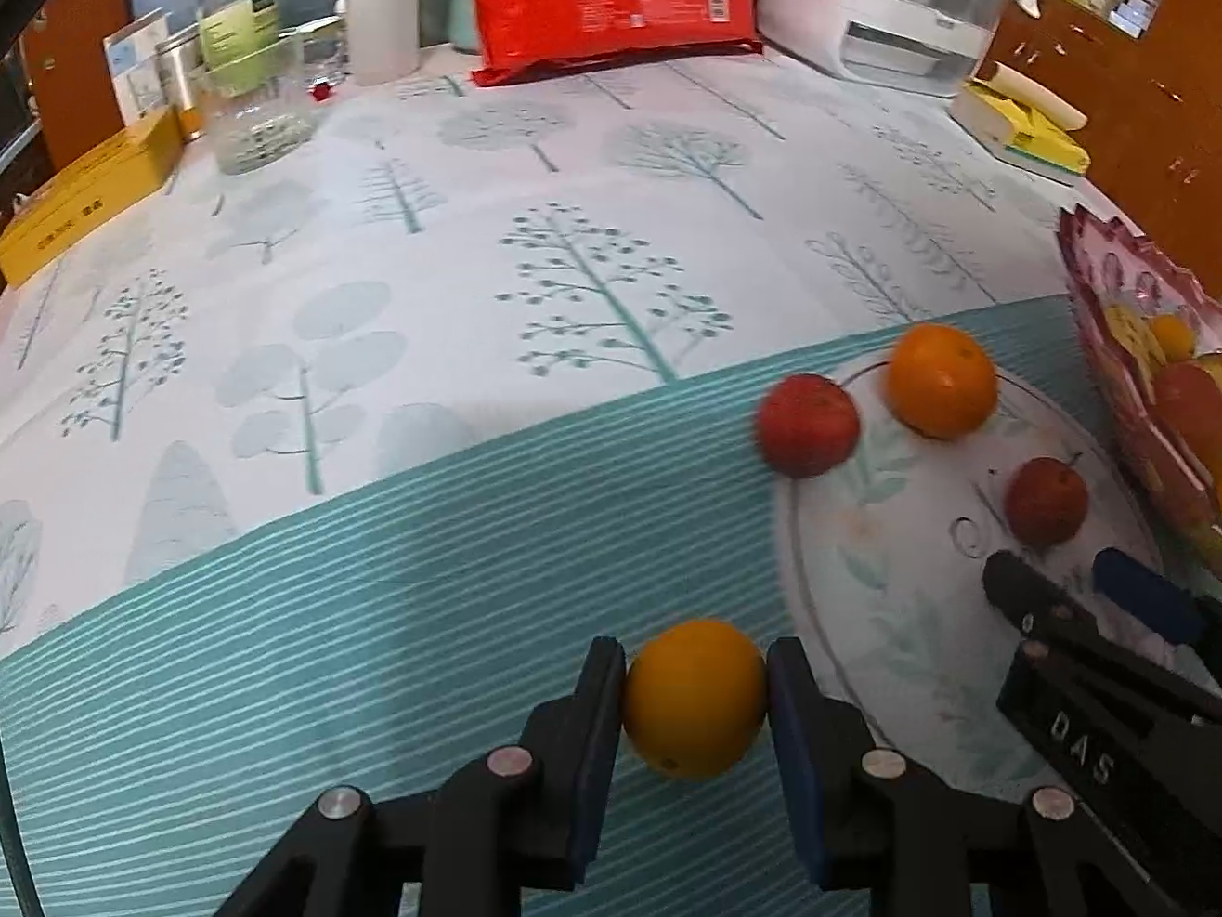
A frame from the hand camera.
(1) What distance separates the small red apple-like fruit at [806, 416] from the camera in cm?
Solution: 16.9
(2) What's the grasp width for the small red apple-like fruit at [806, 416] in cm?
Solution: 3.3
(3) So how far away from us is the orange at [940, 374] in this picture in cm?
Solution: 18.6
